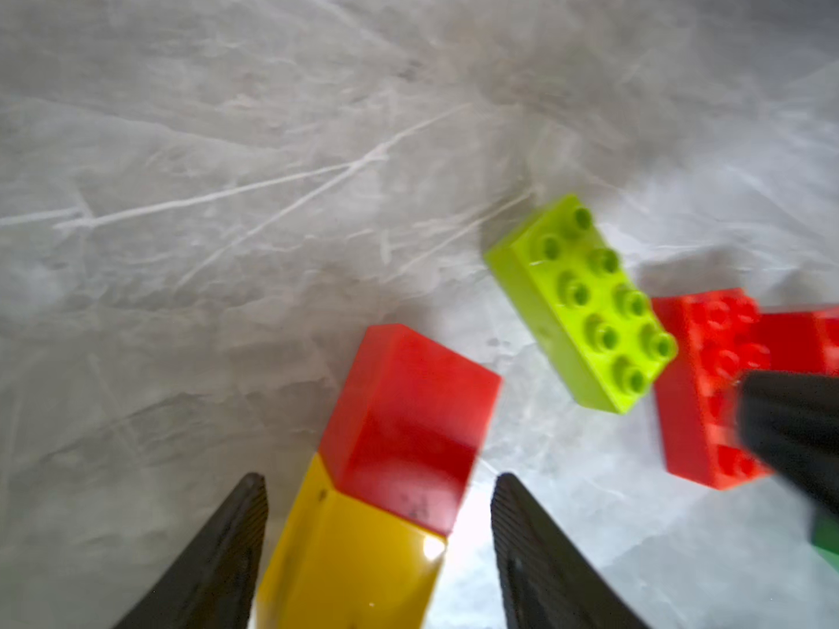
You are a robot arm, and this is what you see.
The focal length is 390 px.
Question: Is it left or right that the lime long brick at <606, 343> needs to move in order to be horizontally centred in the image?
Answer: left

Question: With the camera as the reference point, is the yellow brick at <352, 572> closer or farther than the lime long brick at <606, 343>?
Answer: closer

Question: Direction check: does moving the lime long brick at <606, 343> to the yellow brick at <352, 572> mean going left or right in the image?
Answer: left

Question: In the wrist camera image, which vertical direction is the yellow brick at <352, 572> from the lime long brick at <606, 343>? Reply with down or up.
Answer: down

